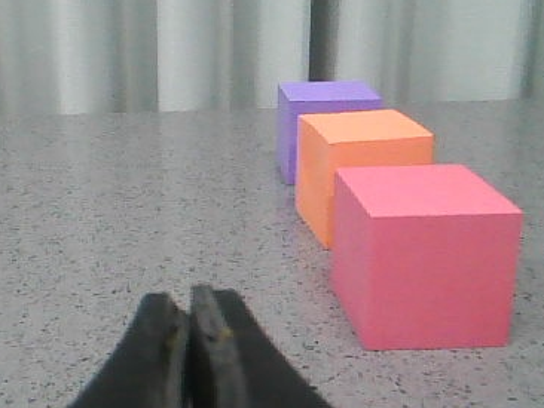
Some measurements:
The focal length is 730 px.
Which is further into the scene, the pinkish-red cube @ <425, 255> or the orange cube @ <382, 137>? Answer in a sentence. The orange cube is more distant.
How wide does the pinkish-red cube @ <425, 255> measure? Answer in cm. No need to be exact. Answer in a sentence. My estimate is 8 cm.
